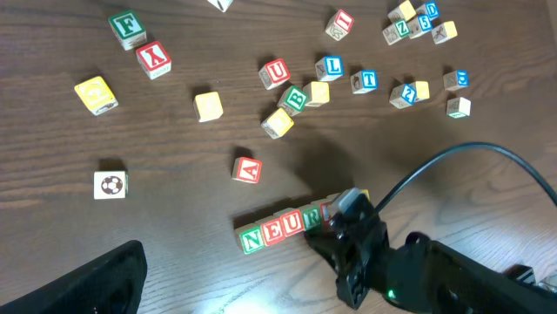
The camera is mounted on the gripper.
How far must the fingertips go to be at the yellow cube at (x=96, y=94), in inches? Approximately 13.0 in
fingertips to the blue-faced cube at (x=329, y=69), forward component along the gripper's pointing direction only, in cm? Approximately 38.1 cm
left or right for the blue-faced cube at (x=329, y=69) Right
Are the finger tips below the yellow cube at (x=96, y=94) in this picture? Yes
